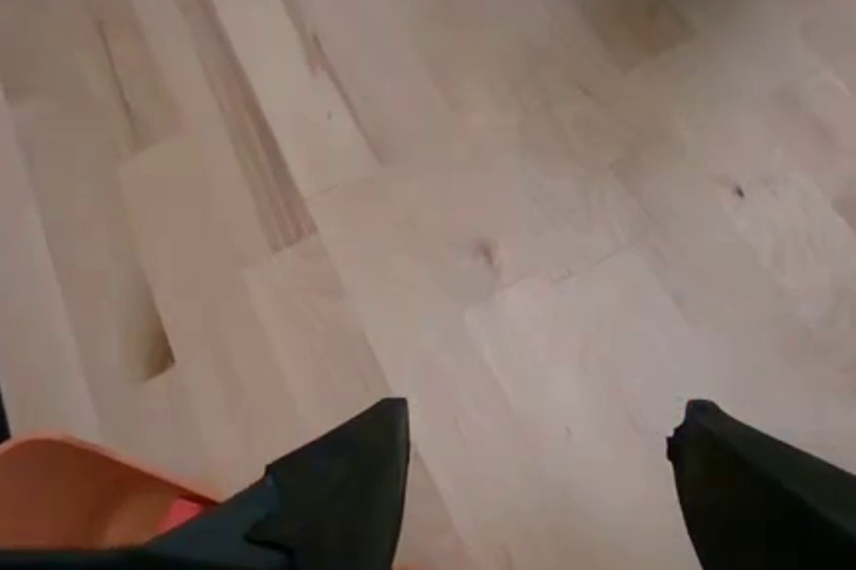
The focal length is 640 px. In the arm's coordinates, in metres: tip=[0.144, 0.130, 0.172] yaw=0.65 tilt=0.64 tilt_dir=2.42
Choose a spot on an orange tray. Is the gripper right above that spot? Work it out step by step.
Orange tray: at (44, 482)
Spot straight below the gripper: (574, 461)
Gap right in the image ≈ -0.213 m
Gap up in the image ≈ -0.010 m
Image right, in the arm's axes = (cos(yaw), sin(yaw)) = (cos(0.65), sin(0.65)) = (0.796, 0.605)
Image up, in the arm's axes = (-sin(yaw), cos(yaw)) = (-0.605, 0.796)
Move = gap right * image right + gap up * image up = -0.213 * (0.796, 0.605) + (-0.010) * (-0.605, 0.796) = (-0.163, -0.137) m
Target = tip + move = (0.144, 0.130) + (-0.163, -0.137) = (-0.019, -0.007) m
Distance to move = sqrt((-0.163)^2 + (-0.137)^2) = 0.213 m
Lined up (within 0.02 m)? 0.213 >= 0.02, so no
